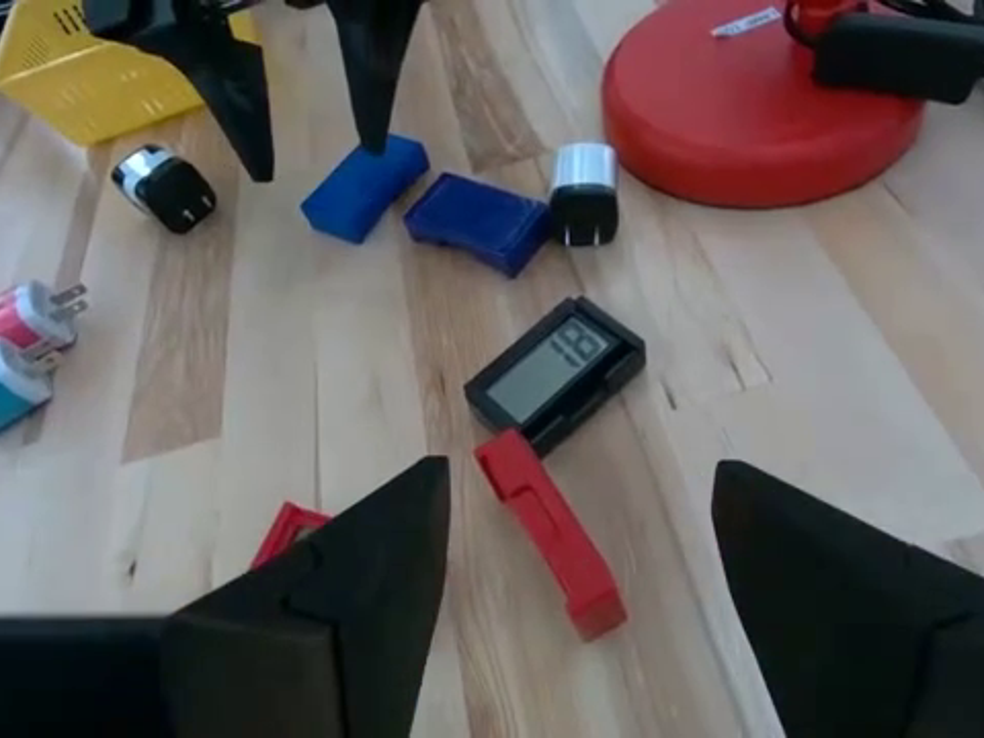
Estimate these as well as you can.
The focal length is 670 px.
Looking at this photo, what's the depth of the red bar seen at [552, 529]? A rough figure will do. 19 cm
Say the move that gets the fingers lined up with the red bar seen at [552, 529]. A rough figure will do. Left 0 cm, down 5 cm
